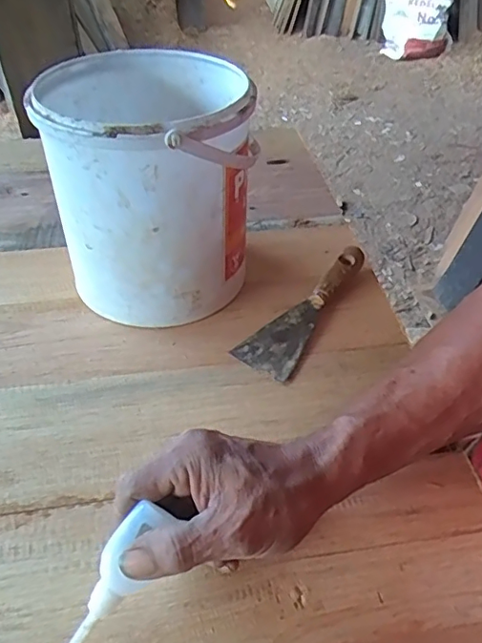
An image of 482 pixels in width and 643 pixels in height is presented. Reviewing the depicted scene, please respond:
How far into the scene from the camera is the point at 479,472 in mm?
388

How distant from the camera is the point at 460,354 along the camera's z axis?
363 millimetres

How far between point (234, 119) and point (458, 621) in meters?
0.37

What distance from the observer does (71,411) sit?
42.9 cm

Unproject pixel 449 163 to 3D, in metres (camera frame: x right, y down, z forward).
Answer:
(1.017, -0.773, 2.605)

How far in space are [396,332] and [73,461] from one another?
0.31 meters

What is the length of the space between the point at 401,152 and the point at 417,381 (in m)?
2.65

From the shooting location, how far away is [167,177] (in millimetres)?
398

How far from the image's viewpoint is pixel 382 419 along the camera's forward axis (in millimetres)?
343

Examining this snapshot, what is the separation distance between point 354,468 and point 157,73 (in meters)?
0.40

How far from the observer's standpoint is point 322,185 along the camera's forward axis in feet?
2.34

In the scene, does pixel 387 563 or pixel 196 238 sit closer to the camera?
pixel 387 563

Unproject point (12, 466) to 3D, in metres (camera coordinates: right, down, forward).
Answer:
(-0.168, 0.107, 0.393)

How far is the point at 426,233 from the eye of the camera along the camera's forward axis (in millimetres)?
2124

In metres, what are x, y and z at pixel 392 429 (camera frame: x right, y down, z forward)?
(0.097, 0.069, 0.343)

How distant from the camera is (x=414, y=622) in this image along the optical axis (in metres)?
0.33

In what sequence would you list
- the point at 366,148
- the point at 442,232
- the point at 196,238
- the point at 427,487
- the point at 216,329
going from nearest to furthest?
the point at 427,487
the point at 196,238
the point at 216,329
the point at 442,232
the point at 366,148

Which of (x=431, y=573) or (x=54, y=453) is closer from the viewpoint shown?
(x=431, y=573)

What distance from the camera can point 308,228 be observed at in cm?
63.1

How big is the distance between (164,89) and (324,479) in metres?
0.40

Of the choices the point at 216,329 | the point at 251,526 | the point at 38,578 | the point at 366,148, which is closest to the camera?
the point at 251,526

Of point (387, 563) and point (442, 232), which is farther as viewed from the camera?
point (442, 232)

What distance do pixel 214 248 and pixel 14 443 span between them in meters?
0.23
